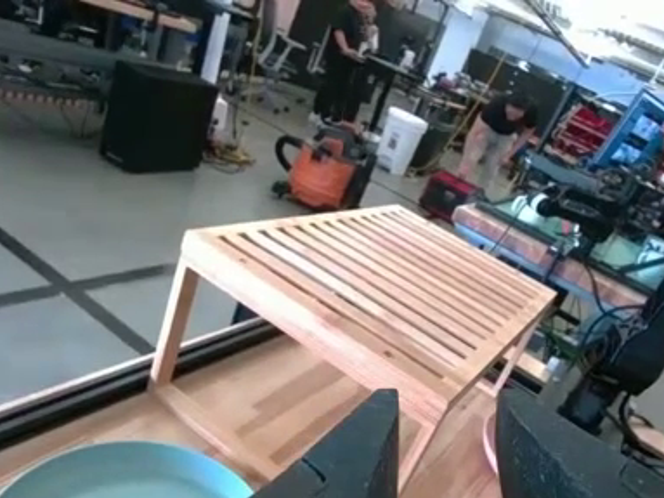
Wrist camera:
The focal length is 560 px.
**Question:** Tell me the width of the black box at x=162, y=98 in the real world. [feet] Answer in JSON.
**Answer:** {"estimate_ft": 1.8}

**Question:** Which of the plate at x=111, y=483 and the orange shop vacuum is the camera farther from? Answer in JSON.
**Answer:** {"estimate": "orange shop vacuum"}

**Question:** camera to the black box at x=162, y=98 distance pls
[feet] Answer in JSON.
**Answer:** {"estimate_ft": 10.3}

